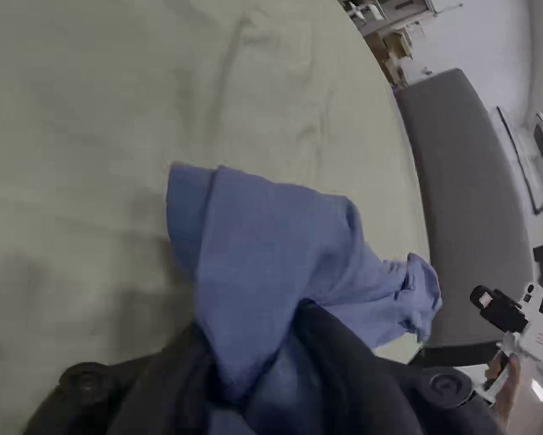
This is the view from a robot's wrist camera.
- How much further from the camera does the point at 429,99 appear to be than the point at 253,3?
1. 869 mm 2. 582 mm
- 1. 869 mm
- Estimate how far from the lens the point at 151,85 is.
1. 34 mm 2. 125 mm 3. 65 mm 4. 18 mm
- 2. 125 mm
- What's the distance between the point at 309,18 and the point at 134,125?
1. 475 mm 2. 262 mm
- 1. 475 mm
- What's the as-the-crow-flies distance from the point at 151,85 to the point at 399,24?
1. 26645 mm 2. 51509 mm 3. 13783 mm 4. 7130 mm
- 4. 7130 mm
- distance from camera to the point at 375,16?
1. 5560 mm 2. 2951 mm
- 2. 2951 mm
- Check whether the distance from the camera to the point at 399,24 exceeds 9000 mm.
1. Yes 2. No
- 2. No
